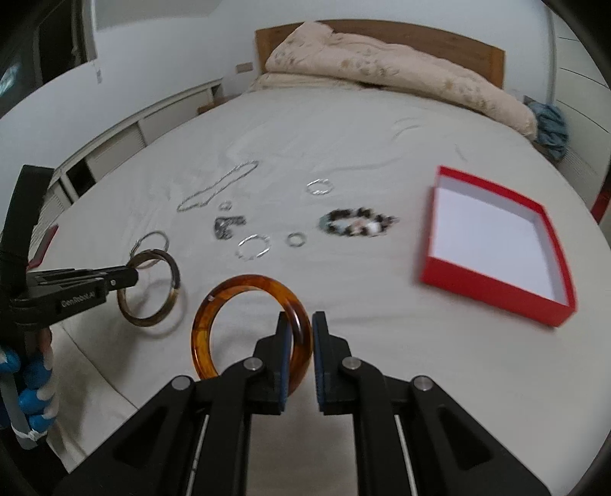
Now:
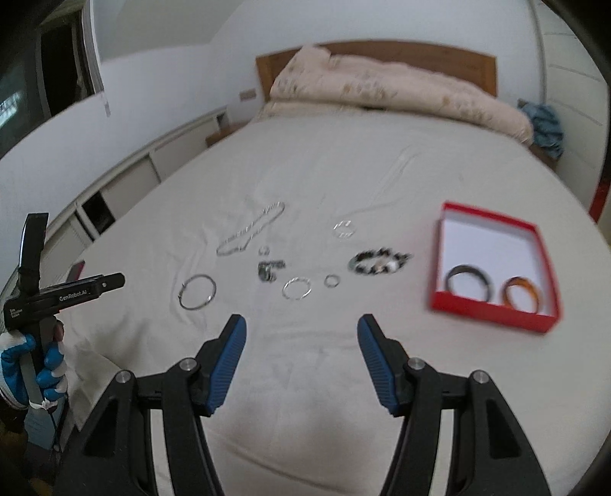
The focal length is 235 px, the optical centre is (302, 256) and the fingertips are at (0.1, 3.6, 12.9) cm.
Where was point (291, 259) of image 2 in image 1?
[254, 215]
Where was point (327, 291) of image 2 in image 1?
[288, 251]
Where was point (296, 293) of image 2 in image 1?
[251, 251]
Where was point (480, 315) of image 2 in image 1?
[480, 296]
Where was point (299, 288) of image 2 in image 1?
[256, 246]
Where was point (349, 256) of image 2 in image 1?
[321, 214]
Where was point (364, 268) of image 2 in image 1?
[337, 227]
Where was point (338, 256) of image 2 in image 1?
[309, 214]
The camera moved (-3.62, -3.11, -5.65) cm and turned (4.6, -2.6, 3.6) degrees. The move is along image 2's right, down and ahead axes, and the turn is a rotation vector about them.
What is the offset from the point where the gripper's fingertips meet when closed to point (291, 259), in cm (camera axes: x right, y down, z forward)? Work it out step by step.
In image 1: (254, 215)
Lens distortion: too large to triangulate
Estimated depth ~ 36.4 cm
Right of the camera = (x - centre x) * depth / focal length = (291 - 302) * 36.4 / 235 = -1.7 cm
Down from the camera = (y - centre y) * depth / focal length = (259 - 256) * 36.4 / 235 = 0.5 cm
From the fingertips = (right, down, depth) - fingertips = (-1.7, 0.5, 36.4) - (0.1, 3.6, 12.9) = (-1.8, -3.1, 23.5) cm
Would closing now pinch that exact spot? no
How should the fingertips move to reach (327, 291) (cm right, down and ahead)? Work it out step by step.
In image 1: (288, 251)
Lens distortion: small
Without the rotation = (288, 251) rotated by (-4.6, 2.6, -3.6) degrees = (299, 270)
Shift in x = 299 - 327 = -28 px
Pixels from centre = 299 - 302 = -3 px
Depth = (focal length * move right - pixels from centre * move ahead) / shift = (235 * (-3.62) - (-3) * (-5.65)) / (-28) = (-850.7 - 16.95) / (-28) = -867.65 / (-28) = 31.0 cm
Right of the camera = (x - centre x) * depth / focal length = (327 - 302) * 31.0 / 235 = 3.3 cm
Down from the camera = (y - centre y) * depth / focal length = (291 - 256) * 31.0 / 235 = 4.6 cm
From the fingertips = (right, down, depth) - fingertips = (3.3, 4.6, 31.0) - (0.1, 3.6, 12.9) = (3.2, 1.0, 18.1) cm
Would closing now pinch that exact spot? no
